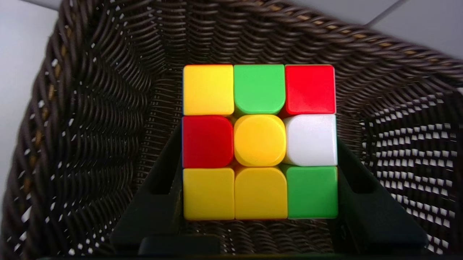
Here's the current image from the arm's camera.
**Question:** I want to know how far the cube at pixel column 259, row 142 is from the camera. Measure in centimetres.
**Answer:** Roughly 8.1cm from the viewpoint.

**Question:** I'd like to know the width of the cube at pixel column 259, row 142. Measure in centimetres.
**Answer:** Somewhere near 1.8cm.

